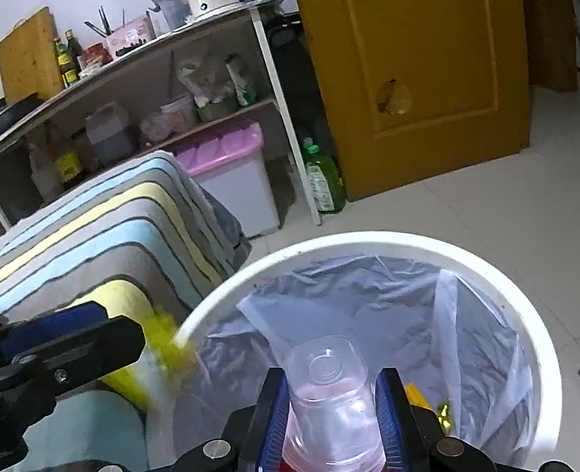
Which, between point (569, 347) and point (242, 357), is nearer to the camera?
point (242, 357)

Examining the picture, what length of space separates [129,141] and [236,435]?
4.387 ft

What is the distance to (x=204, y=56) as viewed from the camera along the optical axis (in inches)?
41.40

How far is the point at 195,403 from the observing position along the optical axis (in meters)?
0.225

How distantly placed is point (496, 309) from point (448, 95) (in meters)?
1.137

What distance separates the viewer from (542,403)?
0.417 feet

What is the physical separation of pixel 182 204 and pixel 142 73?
105.6 centimetres

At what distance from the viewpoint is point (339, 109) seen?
1083 mm

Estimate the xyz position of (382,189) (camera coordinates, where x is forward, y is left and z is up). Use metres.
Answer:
(1.250, -0.323, 0.169)

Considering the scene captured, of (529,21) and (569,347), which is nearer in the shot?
(569,347)

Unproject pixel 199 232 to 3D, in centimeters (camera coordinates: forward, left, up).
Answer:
(49.9, 12.7, 0.8)

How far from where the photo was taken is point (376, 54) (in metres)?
1.006

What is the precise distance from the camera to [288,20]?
1.208m

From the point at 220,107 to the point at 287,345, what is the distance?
1084mm

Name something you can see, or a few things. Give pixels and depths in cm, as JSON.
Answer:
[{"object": "plastic cup", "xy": [333, 411], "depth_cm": 12.6}]

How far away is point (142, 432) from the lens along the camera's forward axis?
17.2 cm

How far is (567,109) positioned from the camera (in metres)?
1.616
